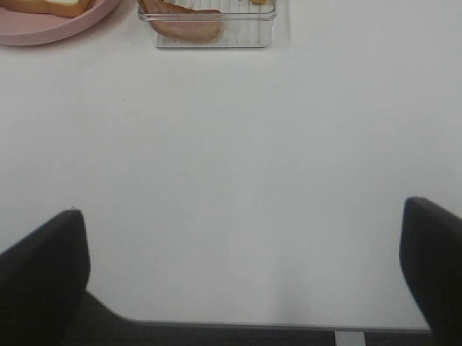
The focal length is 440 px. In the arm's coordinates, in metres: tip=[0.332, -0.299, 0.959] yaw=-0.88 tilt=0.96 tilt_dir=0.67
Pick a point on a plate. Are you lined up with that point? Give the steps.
Plate: pixel (2, 26)
Spot straight below the gripper: (225, 343)
Gap right in the image ≈ -0.234 m
Gap up in the image ≈ 0.302 m
Image right, in the arm's axes = (cos(yaw), sin(yaw)) = (cos(-0.88), sin(-0.88)) = (0.637, -0.771)
Image up, in the arm's axes = (-sin(yaw), cos(yaw)) = (0.771, 0.637)
Move = gap right * image right + gap up * image up = -0.234 * (0.637, -0.771) + 0.302 * (0.771, 0.637) = (0.084, 0.373) m
Target = tip + move = (0.332, -0.299) + (0.084, 0.373) = (0.416, 0.074) m
Length of the move = sqrt(0.084^2 + 0.373^2) = 0.382 m
Lined up (within 0.02 m)? 0.382 >= 0.02, so no
